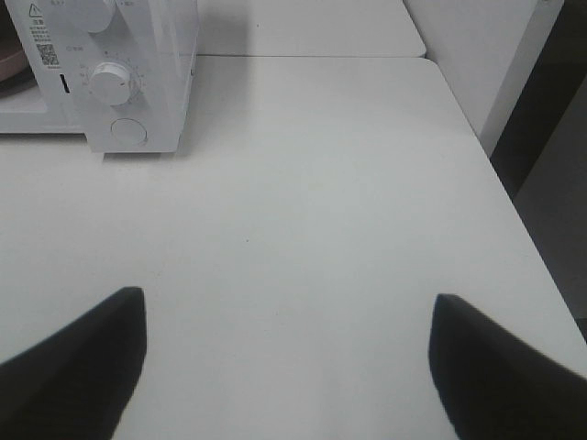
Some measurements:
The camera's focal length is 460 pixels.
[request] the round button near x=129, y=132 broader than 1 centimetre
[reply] Yes.
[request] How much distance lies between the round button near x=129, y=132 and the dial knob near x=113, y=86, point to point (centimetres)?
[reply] 7
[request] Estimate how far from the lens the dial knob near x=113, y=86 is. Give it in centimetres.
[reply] 43
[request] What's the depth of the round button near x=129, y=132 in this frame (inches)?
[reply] 19
